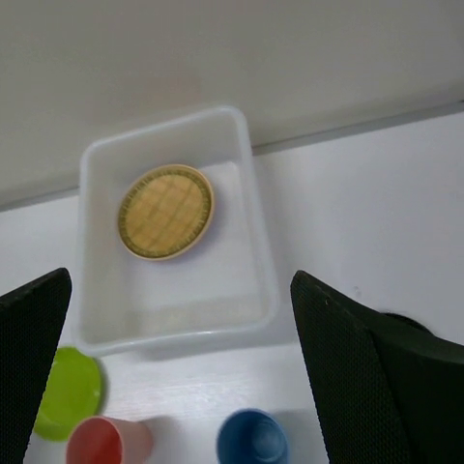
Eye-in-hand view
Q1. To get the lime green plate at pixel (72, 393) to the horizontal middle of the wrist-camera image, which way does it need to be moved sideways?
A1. right

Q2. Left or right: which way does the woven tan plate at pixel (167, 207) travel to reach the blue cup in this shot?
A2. right

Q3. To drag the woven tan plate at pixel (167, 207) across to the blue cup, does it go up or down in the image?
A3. down

